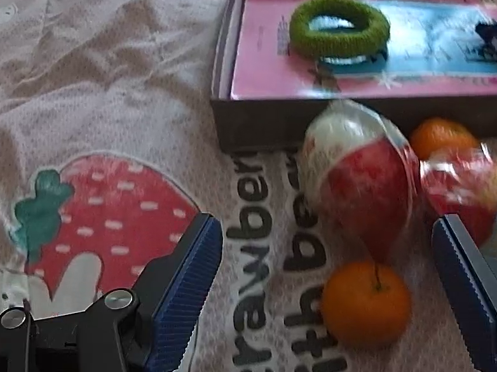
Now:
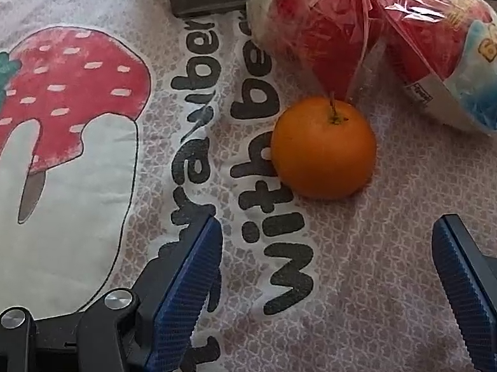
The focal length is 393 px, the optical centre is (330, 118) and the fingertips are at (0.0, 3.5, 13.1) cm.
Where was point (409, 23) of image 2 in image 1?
[448, 204]
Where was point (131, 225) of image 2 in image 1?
[198, 365]
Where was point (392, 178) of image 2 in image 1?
[422, 325]
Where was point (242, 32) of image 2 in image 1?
[291, 186]
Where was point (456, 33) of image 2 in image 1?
[487, 214]
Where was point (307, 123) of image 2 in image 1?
[355, 291]
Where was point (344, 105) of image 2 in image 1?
[386, 271]
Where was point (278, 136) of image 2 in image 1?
[328, 298]
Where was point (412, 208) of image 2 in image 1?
[438, 353]
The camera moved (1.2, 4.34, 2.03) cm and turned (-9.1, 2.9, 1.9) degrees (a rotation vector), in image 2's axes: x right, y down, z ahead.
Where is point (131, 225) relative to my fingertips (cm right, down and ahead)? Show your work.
In image 1: (198, 365)
Lens distortion: too large to triangulate
Estimated depth ≈ 12.3 cm
Right of the camera ≈ -7.0 cm
Down from the camera ≈ 3.8 cm
Offset = (right, down, depth) − fingertips = (-7.0, 3.8, 12.3) − (0.0, 3.5, 13.1) = (-7.0, 0.3, -0.8) cm
Is that point where the fingertips would close? no
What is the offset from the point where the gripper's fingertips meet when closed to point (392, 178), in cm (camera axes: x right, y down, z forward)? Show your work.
In image 1: (422, 325)
Lens distortion: too large to triangulate
Estimated depth ≈ 14.8 cm
Right of the camera = (x − centre x) × depth ÷ focal length = (392 − 330) × 14.8 ÷ 393 = 2.3 cm
Down from the camera = (y − centre y) × depth ÷ focal length = (178 − 118) × 14.8 ÷ 393 = 2.3 cm
Offset = (right, down, depth) − fingertips = (2.3, 2.3, 14.8) − (0.0, 3.5, 13.1) = (2.3, -1.2, 1.7) cm
Is that point where the fingertips would close? no
